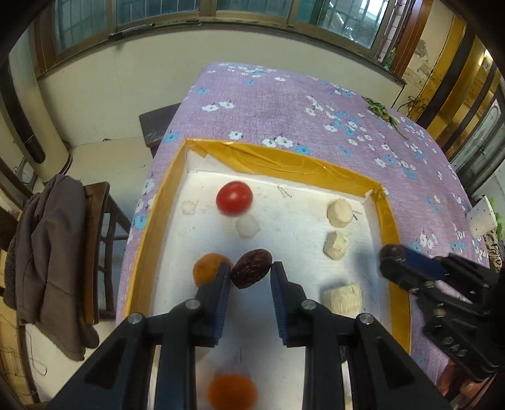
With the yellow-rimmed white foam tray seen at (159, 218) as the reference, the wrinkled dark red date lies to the right in the picture.
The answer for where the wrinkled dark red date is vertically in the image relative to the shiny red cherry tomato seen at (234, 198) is down.
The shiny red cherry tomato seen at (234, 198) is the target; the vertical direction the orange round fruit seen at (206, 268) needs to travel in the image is up.
